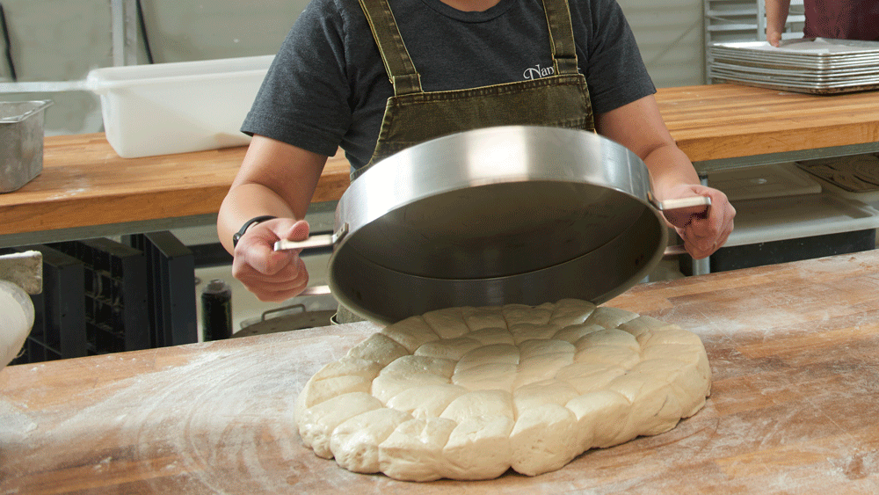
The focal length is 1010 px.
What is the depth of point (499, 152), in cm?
95.8
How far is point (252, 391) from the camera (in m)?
1.240
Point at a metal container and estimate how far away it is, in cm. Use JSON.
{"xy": [497, 224], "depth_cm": 117.2}
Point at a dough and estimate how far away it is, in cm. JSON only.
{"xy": [502, 391], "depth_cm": 111.6}
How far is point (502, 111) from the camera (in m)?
1.450
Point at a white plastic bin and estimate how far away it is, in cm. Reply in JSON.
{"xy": [177, 105], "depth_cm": 208.3}
